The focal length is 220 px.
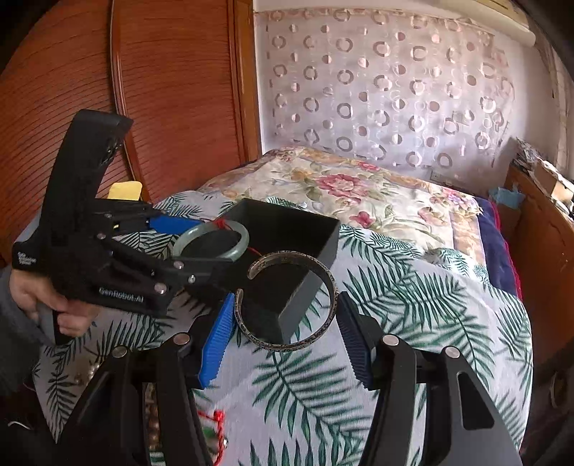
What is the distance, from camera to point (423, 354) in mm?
66

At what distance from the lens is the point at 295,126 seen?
6.395ft

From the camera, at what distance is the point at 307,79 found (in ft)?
5.22

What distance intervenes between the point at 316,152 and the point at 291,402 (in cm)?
139.7

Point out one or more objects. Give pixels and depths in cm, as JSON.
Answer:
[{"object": "metal cuff", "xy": [287, 301], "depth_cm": 15.1}]

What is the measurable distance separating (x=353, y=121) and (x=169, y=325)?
1989 mm

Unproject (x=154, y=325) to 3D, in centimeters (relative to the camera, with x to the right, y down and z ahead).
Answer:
(-14.1, 9.0, 19.5)

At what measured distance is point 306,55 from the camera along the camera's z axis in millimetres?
1434

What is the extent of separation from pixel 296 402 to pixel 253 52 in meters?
2.43

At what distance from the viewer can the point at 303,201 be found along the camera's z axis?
2.955 feet

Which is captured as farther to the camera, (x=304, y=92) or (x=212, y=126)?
(x=304, y=92)

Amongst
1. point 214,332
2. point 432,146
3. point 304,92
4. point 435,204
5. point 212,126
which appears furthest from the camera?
point 304,92

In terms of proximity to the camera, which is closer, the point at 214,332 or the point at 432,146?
the point at 214,332

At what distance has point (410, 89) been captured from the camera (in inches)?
48.59

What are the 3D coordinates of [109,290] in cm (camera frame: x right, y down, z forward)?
(-9.5, 2.6, 8.8)

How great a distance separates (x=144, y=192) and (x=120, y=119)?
0.90 metres

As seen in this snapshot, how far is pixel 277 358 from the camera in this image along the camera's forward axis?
171 mm

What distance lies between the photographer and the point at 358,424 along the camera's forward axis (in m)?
0.12
